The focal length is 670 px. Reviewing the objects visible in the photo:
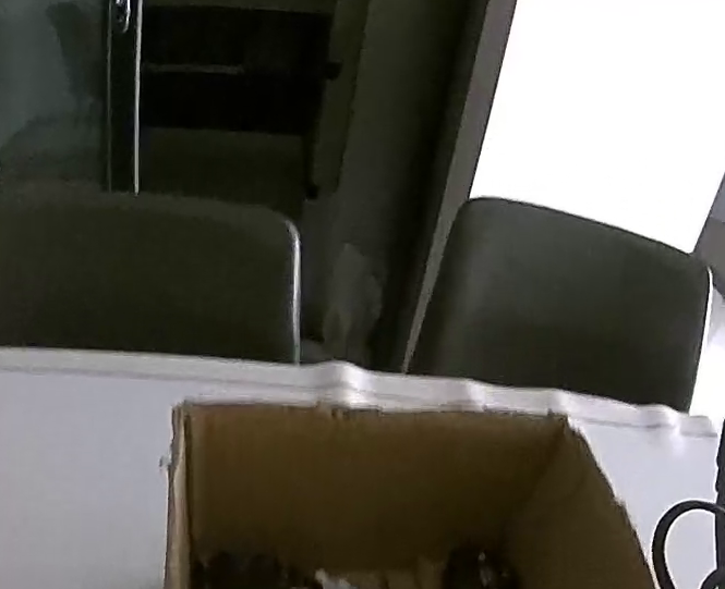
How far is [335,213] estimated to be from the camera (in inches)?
68.05

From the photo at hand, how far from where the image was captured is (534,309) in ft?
2.746

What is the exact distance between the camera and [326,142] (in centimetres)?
163.2

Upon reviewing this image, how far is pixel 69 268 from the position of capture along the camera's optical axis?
64.5cm

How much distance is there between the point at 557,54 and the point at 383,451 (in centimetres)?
118.1

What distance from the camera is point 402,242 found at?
1.763 m

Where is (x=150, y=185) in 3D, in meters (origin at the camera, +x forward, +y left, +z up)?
(2.694, 0.857, 0.488)

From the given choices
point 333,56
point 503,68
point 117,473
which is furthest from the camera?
point 333,56

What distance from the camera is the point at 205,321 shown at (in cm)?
66.1

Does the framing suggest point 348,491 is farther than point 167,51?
No

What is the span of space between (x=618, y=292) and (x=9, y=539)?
750 mm

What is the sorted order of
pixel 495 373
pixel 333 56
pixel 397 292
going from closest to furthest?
1. pixel 495 373
2. pixel 333 56
3. pixel 397 292

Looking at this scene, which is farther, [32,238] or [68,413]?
[32,238]

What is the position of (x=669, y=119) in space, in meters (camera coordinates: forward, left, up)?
(1.386, -0.684, 0.439)

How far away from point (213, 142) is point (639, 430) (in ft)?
9.496

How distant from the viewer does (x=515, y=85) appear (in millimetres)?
1344

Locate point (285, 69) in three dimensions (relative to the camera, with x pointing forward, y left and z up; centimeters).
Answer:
(307.5, 34.2, 109.7)

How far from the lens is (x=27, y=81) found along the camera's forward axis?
1.342 metres

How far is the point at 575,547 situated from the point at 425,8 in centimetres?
136.5

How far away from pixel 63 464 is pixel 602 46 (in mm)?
1292

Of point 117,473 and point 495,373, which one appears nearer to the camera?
point 117,473

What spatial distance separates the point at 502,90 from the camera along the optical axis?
1.350 metres

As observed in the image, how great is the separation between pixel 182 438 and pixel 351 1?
4.446 feet
